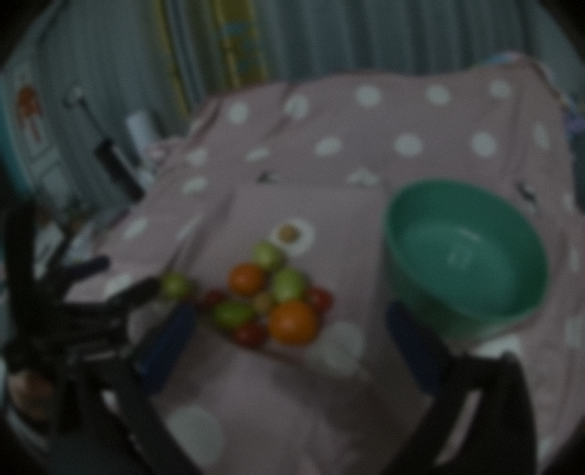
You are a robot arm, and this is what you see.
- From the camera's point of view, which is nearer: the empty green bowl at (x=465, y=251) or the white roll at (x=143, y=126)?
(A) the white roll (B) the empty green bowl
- B
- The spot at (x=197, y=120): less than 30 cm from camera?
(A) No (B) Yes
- A
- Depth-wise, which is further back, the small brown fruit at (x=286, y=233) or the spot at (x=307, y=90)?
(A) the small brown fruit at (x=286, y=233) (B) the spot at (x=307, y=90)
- B
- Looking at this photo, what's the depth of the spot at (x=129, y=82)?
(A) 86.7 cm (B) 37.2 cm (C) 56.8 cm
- A
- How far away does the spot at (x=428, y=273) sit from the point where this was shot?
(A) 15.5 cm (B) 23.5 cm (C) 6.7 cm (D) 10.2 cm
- B
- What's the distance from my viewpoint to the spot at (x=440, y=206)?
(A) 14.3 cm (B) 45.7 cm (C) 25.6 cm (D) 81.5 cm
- C
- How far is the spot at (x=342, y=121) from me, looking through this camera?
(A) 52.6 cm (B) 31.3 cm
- A
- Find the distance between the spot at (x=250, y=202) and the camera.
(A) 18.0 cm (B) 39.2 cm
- B
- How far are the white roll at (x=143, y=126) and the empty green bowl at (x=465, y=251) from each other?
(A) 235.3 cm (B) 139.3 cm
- B
